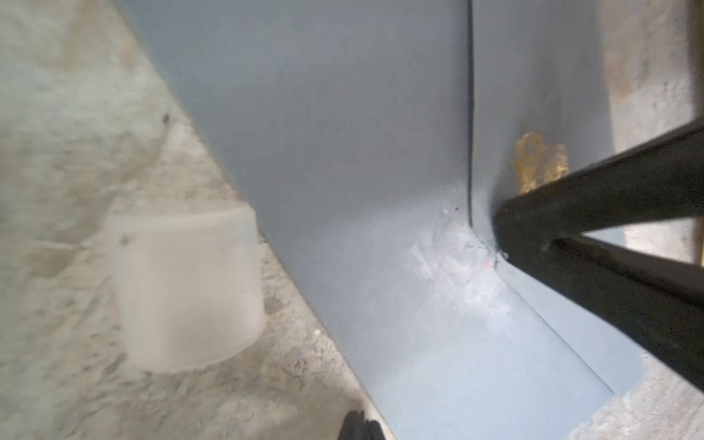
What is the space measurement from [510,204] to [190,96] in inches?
3.37

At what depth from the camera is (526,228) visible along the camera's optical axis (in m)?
0.09

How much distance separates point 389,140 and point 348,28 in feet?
0.08

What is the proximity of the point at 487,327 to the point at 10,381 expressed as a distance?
128 mm

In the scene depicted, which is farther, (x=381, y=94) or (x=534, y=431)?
(x=534, y=431)

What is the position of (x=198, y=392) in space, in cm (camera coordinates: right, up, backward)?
(-4.0, -4.2, -7.9)

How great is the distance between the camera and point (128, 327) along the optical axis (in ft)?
0.23

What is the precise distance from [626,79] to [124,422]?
0.18 meters

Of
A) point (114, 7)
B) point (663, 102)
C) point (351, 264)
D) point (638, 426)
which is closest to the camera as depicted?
point (114, 7)

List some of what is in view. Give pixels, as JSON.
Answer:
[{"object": "translucent cap", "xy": [185, 288]}]

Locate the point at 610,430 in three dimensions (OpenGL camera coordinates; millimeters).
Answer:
(129, -98, -143)

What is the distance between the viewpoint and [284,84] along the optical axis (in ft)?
0.24

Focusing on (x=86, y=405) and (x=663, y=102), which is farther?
(x=663, y=102)

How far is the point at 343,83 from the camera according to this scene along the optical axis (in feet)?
0.26

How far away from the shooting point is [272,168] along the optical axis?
0.249ft

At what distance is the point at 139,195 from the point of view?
6.9 cm

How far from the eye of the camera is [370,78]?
0.261ft

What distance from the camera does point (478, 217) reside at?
95 mm
